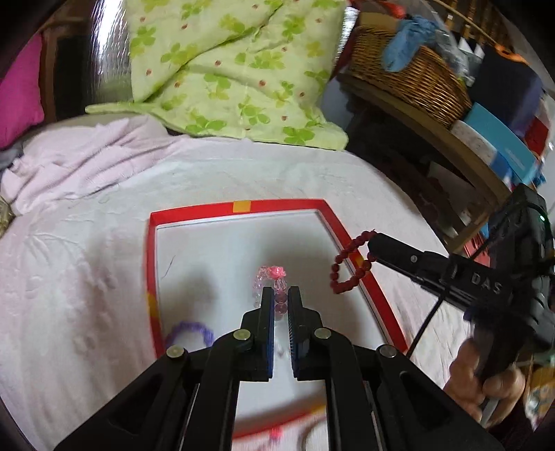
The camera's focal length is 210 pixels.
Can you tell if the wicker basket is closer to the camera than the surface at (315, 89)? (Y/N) Y
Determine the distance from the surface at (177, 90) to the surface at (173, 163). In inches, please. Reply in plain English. It's about 14.1 inches.
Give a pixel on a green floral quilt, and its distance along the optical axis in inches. (236, 69), 19.8 inches
